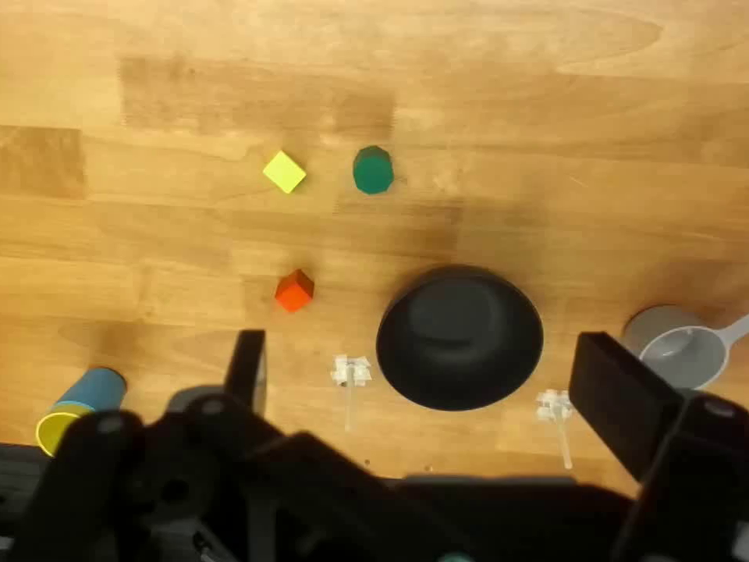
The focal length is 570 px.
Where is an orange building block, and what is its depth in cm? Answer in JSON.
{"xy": [295, 289], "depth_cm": 61.8}
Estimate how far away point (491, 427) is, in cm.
72.1
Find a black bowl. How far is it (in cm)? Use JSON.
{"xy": [461, 326], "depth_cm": 65.7}
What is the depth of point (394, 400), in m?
0.716
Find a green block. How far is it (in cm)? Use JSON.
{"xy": [371, 165], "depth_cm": 54.0}
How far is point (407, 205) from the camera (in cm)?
59.9
